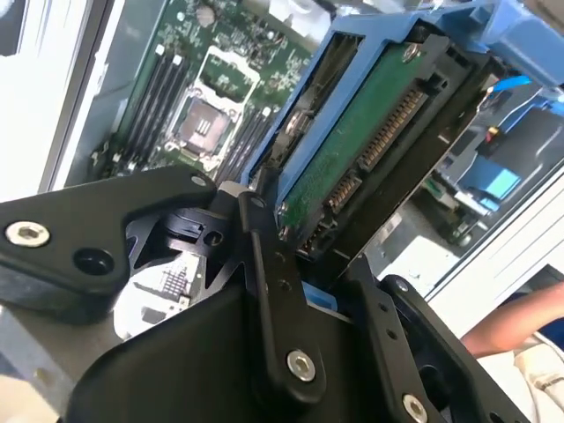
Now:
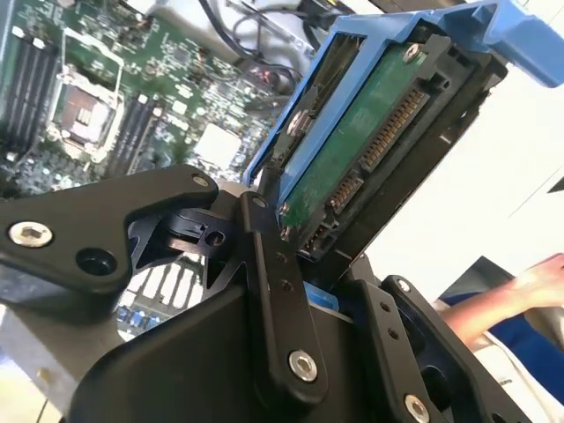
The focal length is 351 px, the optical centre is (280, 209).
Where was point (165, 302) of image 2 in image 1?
hidden
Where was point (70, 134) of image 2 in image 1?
[187, 144]
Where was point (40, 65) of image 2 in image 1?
[169, 80]
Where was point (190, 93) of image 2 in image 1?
hidden
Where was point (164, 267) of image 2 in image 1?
hidden
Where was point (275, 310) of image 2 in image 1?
on the gripper
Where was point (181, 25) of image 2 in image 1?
[305, 43]
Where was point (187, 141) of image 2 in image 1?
hidden
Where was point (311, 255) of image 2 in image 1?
moved
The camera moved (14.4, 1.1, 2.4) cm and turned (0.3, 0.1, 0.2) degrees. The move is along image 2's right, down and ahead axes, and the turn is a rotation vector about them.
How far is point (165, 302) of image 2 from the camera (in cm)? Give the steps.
Match in image 1: hidden, so can't triangulate
Estimated depth ≈ 46.0 cm
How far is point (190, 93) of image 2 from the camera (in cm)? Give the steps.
Match in image 1: hidden, so can't triangulate
Estimated depth ≈ 42.5 cm
